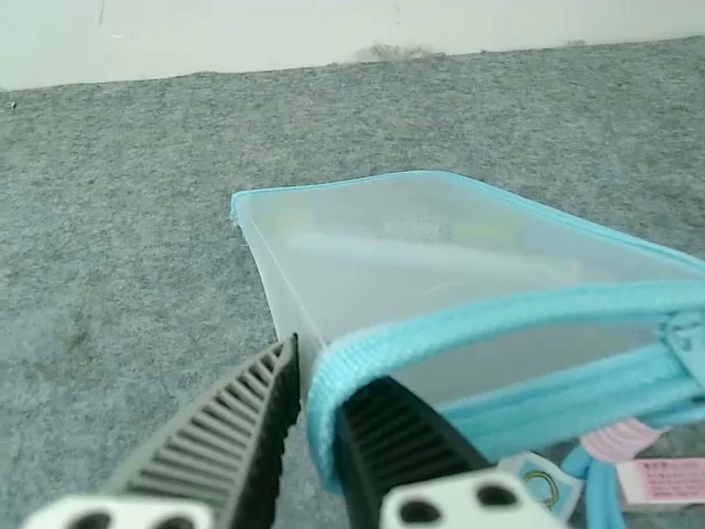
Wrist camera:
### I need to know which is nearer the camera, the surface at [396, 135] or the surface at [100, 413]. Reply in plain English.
I'd say the surface at [100, 413].

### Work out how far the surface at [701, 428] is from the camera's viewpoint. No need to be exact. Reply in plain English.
195 millimetres or so.

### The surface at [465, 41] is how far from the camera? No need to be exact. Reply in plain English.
About 351 millimetres from the camera.

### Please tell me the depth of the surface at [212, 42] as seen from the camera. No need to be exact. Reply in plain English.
I'd estimate 344 millimetres.

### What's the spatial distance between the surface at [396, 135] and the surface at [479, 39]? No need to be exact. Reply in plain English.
Roughly 113 millimetres in a straight line.

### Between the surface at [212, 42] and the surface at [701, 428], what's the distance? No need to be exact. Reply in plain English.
Best guess: 352 millimetres.

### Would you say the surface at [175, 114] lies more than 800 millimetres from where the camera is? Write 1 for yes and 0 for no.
0

